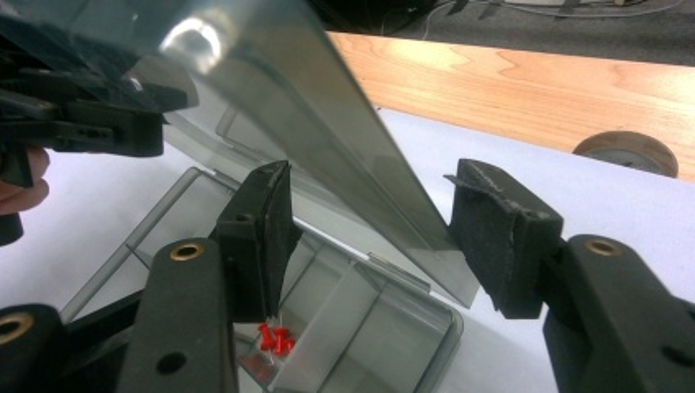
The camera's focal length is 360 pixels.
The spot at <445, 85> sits 28.8 centimeters from the camera.
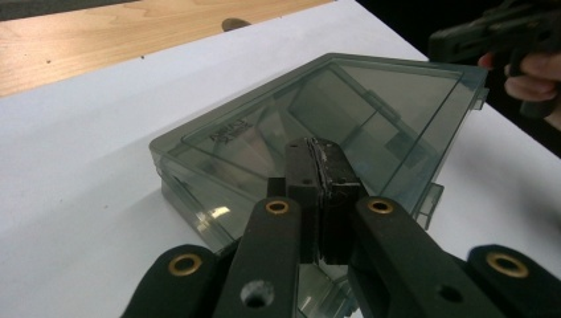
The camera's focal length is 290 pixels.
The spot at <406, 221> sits 6.9 centimeters from the camera.
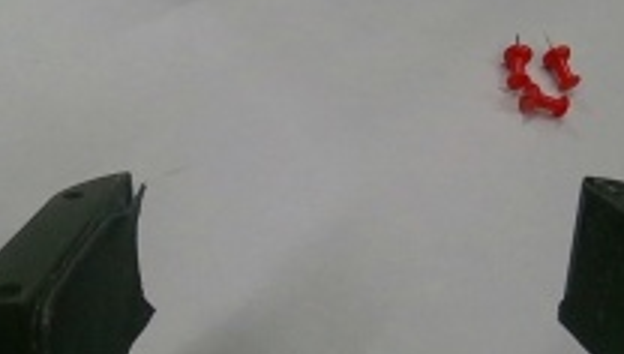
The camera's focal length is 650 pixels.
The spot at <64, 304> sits 7.0 centimeters from the camera.
